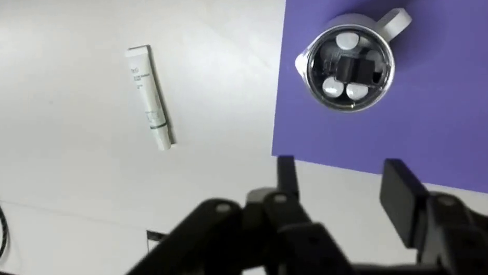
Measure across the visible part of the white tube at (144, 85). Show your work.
Real span ≈ 14.3 cm
Edge pixels: (135, 48), (162, 150)
Span in the image = √((162 - 135)² + (150 - 48)²) = 106 px
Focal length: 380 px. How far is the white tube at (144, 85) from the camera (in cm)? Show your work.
Distance = focal length × real span / span in the image = 380 × 14.3 / 106 = 51.3 cm
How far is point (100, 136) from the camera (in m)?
0.583
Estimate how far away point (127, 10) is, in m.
0.493
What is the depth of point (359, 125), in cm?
48.8
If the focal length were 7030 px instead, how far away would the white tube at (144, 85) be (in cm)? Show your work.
Distance = focal length × real span / span in the image = 7030 × 14.3 / 106 = 948.4 cm
